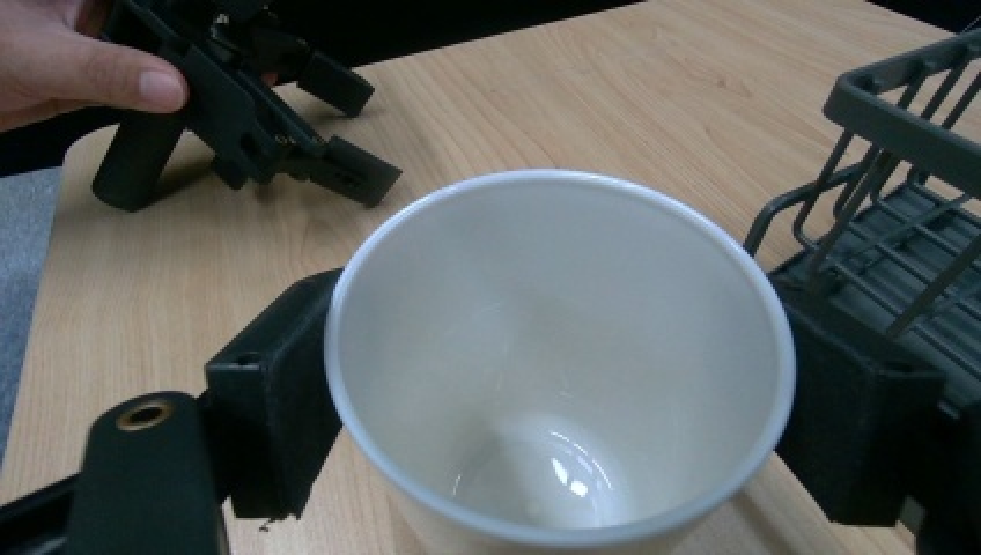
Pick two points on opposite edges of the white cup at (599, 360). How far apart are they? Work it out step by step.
Actual size: about 6.5 cm
Edge pixels: (327, 364), (792, 358)
Size in the image = sqrt((792 - 327)^2 + (364 - 358)^2) = 465 px
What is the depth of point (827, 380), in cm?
7.1
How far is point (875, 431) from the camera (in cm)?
6.5
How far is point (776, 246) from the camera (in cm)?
22.8
